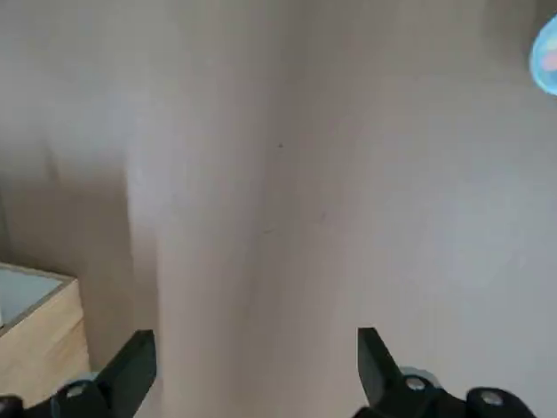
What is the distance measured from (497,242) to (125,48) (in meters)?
0.490

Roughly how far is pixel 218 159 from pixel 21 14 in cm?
27.9

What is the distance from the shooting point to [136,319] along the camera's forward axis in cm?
54.0

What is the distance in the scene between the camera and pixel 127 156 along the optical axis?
0.441 m

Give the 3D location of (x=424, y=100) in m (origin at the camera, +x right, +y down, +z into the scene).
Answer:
(0.154, -0.115, 0.363)

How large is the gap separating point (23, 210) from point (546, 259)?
699mm

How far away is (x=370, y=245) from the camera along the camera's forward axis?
0.432 m

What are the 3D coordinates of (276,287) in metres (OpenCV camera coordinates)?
(-0.002, 0.109, 0.477)

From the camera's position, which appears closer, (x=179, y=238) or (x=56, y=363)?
(x=179, y=238)

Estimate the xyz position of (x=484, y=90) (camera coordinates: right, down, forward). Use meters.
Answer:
(0.212, -0.122, 0.351)

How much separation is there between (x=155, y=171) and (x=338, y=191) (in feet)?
0.763

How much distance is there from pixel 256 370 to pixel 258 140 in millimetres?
360

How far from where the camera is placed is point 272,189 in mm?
426

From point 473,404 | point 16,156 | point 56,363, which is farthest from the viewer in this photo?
point 56,363

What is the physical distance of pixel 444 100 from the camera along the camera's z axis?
360 mm

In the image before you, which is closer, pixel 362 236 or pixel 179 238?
pixel 362 236

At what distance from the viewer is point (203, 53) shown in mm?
381

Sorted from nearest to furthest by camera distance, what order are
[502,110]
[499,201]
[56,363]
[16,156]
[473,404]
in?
[473,404] < [502,110] < [499,201] < [16,156] < [56,363]

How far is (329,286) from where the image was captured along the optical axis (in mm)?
463

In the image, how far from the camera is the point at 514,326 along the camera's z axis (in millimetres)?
441

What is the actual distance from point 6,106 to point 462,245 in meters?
0.602

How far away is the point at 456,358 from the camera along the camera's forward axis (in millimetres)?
472
